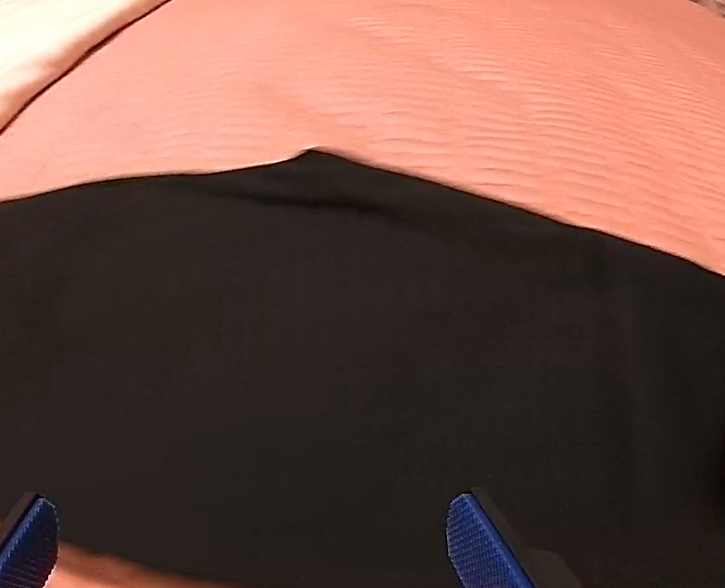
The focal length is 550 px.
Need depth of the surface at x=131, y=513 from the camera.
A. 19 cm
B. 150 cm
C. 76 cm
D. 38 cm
A
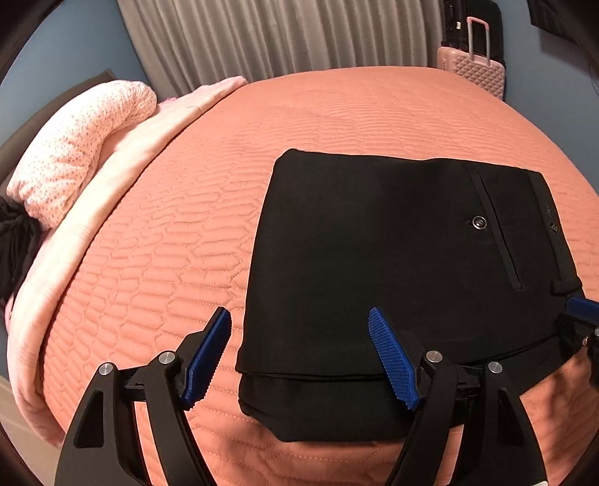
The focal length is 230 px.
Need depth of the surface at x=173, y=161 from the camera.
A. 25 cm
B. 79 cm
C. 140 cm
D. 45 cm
D
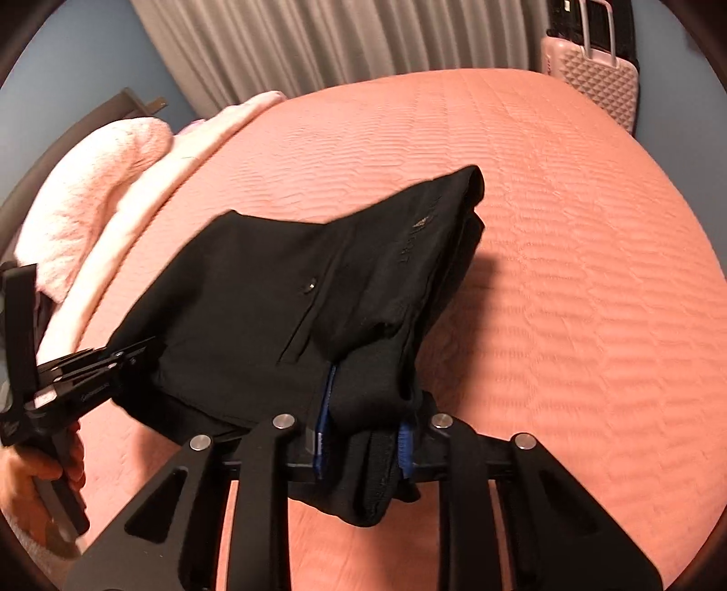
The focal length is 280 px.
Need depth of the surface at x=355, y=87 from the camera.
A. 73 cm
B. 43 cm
A
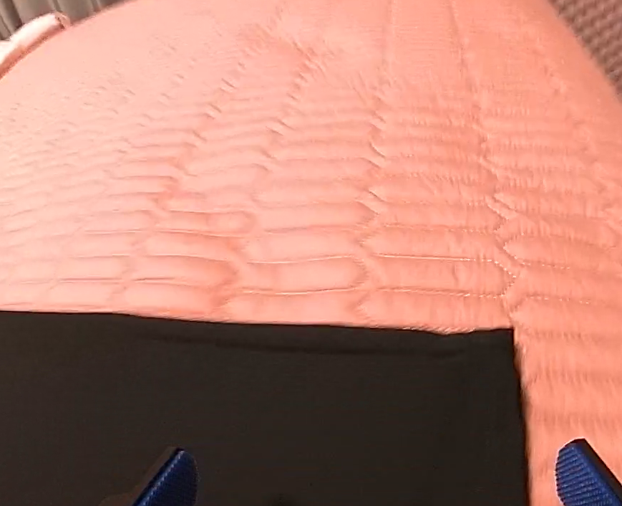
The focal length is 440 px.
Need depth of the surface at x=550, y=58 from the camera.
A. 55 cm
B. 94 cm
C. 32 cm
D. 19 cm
C
